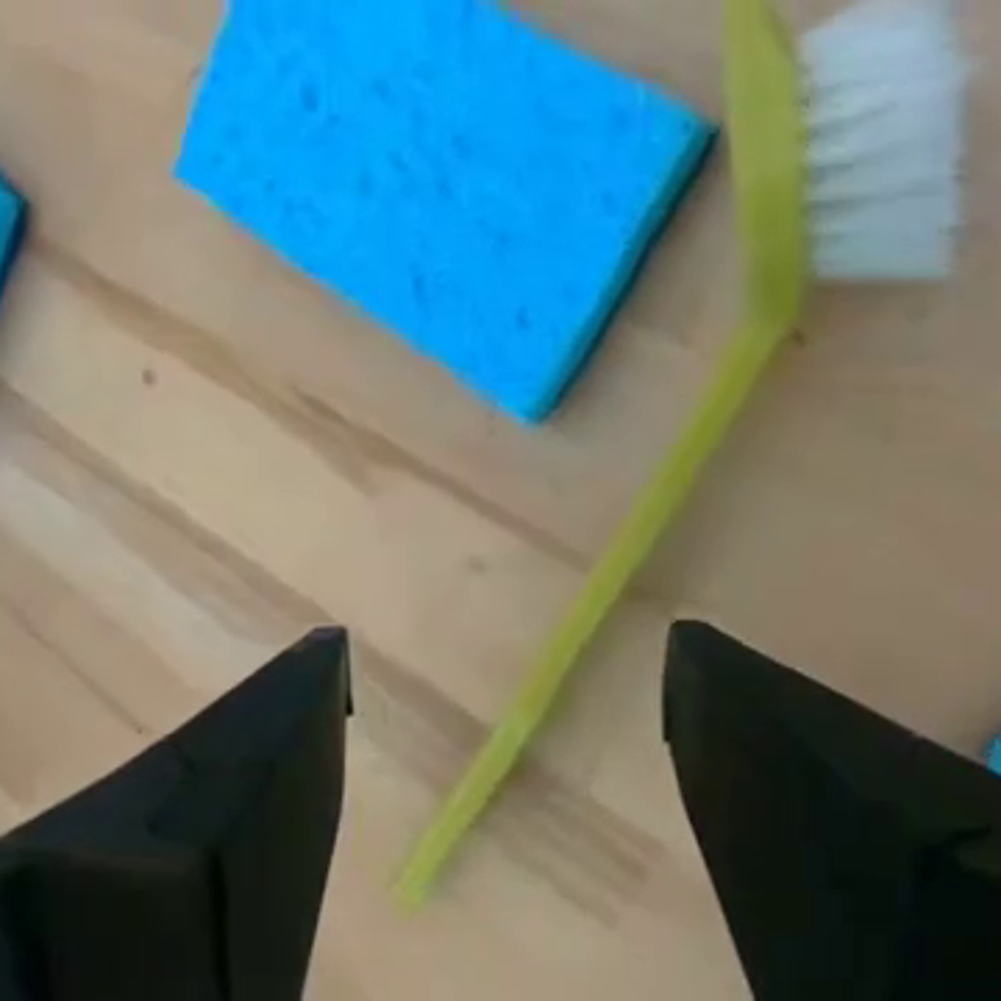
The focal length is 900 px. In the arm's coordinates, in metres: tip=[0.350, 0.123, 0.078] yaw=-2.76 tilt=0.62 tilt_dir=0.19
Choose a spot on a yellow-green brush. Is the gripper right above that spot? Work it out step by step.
Yellow-green brush: at (660, 529)
Where the gripper would land: (705, 516)
Error right in the picture ≈ -0.008 m
Error up in the picture ≈ -0.003 m
Picture right, in the arm's axes = (cos(yaw), sin(yaw)) = (cos(-2.76), sin(-2.76)) = (-0.928, -0.372)
Picture up, in the arm's axes = (-sin(yaw), cos(yaw)) = (0.372, -0.928)
Move = error right * picture right + error up * picture up = -0.008 * (-0.928, -0.372) + (-0.003) * (0.372, -0.928) = (0.006, 0.006) m
New position = tip + move = (0.350, 0.123) + (0.006, 0.006) = (0.356, 0.129) m
Distance to move = sqrt(0.006^2 + 0.006^2) = 0.008 m
Lined up (within 0.02 m)? 0.008 < 0.02, so yes
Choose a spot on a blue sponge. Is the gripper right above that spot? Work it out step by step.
Blue sponge: at (454, 196)
Where the gripper would land: (705, 516)
Error right in the picture ≈ -0.049 m
Error up in the picture ≈ 0.060 m
Picture right, in the arm's axes = (cos(yaw), sin(yaw)) = (cos(-2.76), sin(-2.76)) = (-0.928, -0.372)
Picture up, in the arm's axes = (-sin(yaw), cos(yaw)) = (0.372, -0.928)
Move = error right * picture right + error up * picture up = -0.049 * (-0.928, -0.372) + 0.060 * (0.372, -0.928) = (0.068, -0.037) m
New position = tip + move = (0.350, 0.123) + (0.068, -0.037) = (0.418, 0.086) m
Distance to move = sqrt(0.068^2 + (-0.037)^2) = 0.077 m
Lined up (within 0.02 m)? 0.077 >= 0.02, so no
